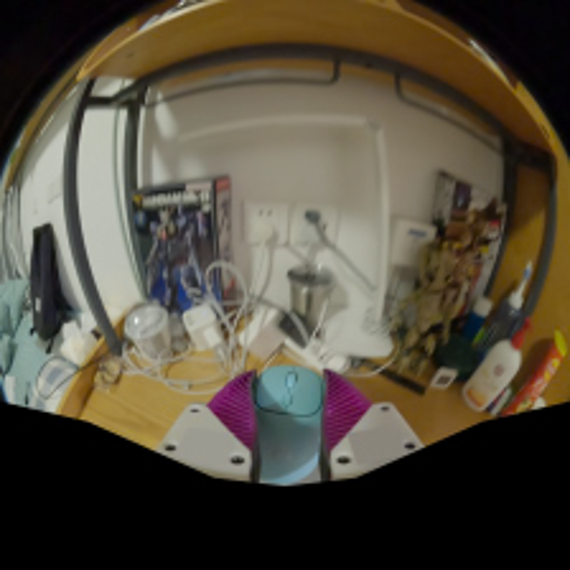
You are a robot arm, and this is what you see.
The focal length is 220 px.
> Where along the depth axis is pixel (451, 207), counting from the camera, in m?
About 0.271 m
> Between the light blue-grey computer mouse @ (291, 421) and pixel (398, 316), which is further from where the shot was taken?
Pixel (398, 316)
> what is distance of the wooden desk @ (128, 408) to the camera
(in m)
About 0.234 m
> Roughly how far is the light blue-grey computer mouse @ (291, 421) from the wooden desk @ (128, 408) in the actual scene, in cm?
About 29.7 cm
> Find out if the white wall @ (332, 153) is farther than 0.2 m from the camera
Yes
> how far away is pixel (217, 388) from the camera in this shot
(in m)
About 0.300 m
